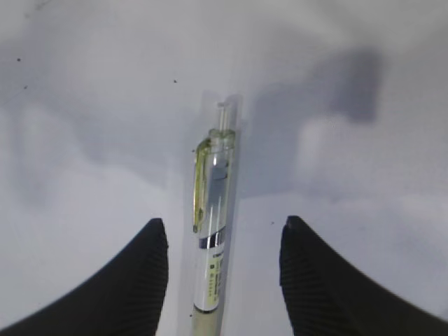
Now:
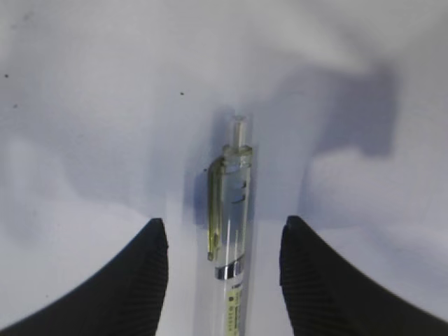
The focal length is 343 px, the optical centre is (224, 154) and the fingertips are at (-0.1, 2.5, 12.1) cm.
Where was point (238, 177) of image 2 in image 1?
[221, 157]
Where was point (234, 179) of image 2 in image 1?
[218, 159]
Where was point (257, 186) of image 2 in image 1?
[240, 163]
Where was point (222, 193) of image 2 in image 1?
[207, 171]
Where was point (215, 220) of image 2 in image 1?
[200, 196]
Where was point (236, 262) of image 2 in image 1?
[217, 233]
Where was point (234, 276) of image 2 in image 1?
[215, 246]
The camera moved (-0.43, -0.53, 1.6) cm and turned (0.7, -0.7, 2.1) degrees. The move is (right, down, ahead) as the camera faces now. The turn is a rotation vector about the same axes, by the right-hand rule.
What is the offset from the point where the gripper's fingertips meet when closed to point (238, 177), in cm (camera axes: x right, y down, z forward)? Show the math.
In image 1: (221, 157)
Lens distortion: small
With the camera's turn undone = (221, 157) rotated by (-0.7, 0.7, -2.1) degrees = (225, 161)
Disparity in y = 161 - 177 = -16 px
Pixels from centre = 161 - 154 = 7 px
Depth = (focal length × move down - pixels from centre × move ahead) / disparity = (343 × (-0.53) - 7 × 1.6) / (-16) = (-181.79 - 11.2) / (-16) = -192.99 / (-16) = 12.1 cm
Right of the camera = (x - centre x) × depth / focal length = (238 - 224) × 12.1 / 343 = 0.5 cm
Down from the camera = (y - centre y) × depth / focal length = (177 - 154) × 12.1 / 343 = 0.8 cm
From the fingertips = (right, down, depth) - fingertips = (0.5, 0.8, 12.1) - (-0.1, 2.5, 12.1) = (0.6, -1.7, 0.0) cm
Would closing now pinch that exact spot? maybe
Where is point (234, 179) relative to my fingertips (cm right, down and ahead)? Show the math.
In image 1: (218, 159)
Lens distortion: small
With the camera's turn undone = (218, 159) rotated by (-0.7, 0.7, -2.1) degrees = (222, 163)
Disparity in y = 163 - 179 = -16 px
Pixels from centre = 163 - 154 = 9 px
Depth = (focal length × move down - pixels from centre × move ahead) / disparity = (343 × (-0.53) - 9 × 1.6) / (-16) = (-181.79 - 14.4) / (-16) = -196.19 / (-16) = 12.3 cm
Right of the camera = (x - centre x) × depth / focal length = (234 - 224) × 12.3 / 343 = 0.4 cm
Down from the camera = (y - centre y) × depth / focal length = (179 - 154) × 12.3 / 343 = 0.9 cm
From the fingertips = (right, down, depth) - fingertips = (0.4, 0.9, 12.3) - (-0.1, 2.5, 12.1) = (0.5, -1.6, 0.2) cm
Would closing now pinch that exact spot? maybe
